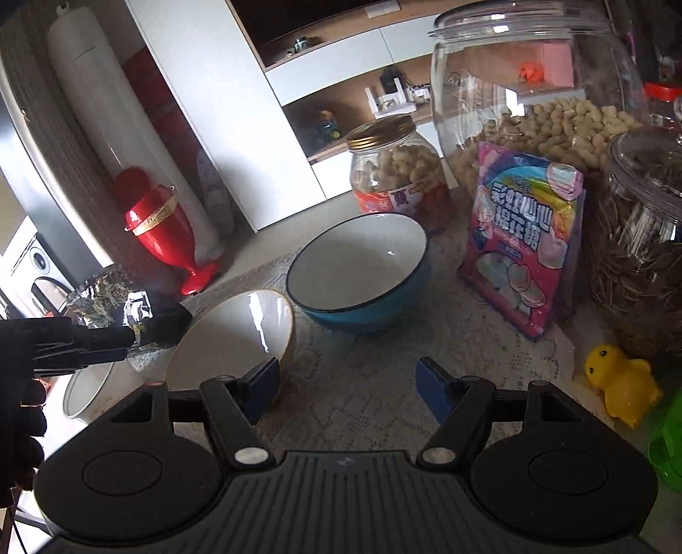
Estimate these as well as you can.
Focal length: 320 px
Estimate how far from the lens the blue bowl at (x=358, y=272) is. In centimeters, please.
34.1 cm.
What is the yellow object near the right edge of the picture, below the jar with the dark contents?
It is a small yellow duck-like toy.
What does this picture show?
A black gripper reaches over a cloth-covered surface holding bowls, jars, a colourful packet and a small yellow toy, with shelves and cabinets behind.
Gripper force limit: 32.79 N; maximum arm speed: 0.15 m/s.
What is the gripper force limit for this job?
32.79 N
